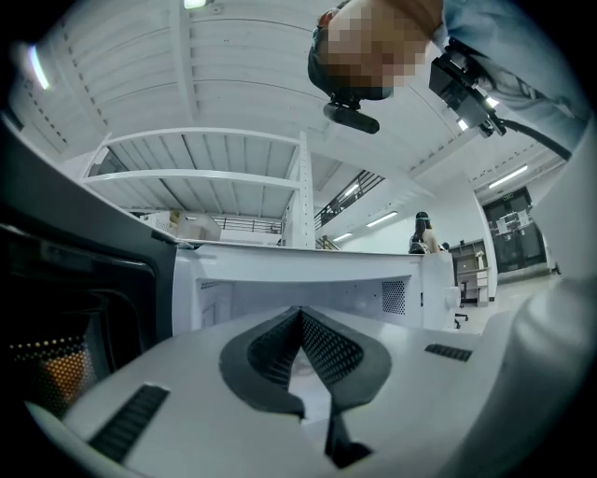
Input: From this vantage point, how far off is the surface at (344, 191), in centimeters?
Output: approx. 488.6 centimeters
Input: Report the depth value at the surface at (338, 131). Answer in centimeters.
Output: approx. 158.2 centimeters
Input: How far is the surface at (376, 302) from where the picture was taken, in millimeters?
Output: approx. 240 millimeters
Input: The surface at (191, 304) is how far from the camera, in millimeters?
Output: approx. 92 millimeters
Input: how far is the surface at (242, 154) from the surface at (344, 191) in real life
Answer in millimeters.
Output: approx. 4546 millimeters
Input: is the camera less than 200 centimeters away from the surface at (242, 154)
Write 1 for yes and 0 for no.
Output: 1
